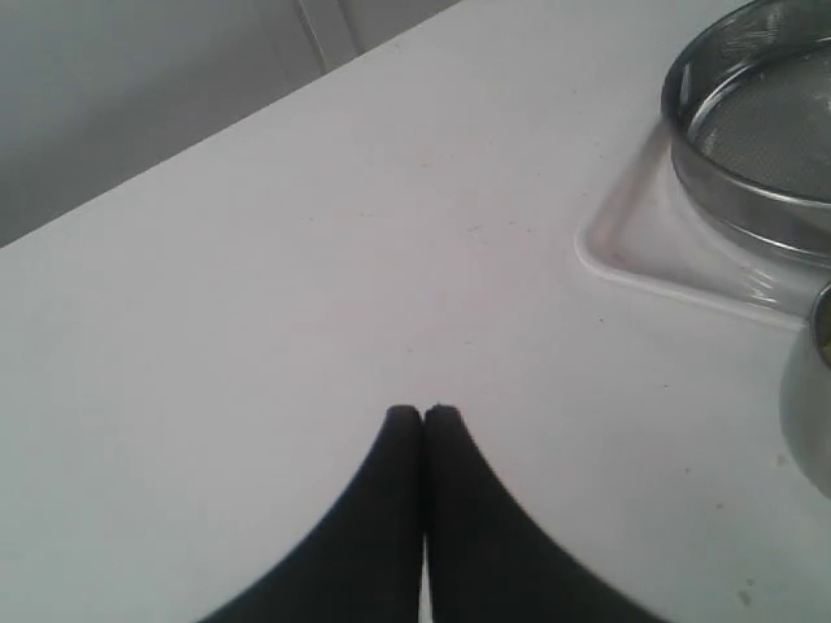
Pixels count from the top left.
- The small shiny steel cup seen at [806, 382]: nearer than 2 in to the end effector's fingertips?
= No.
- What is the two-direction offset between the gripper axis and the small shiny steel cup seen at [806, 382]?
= 4.8 in to the right / 1.2 in down.
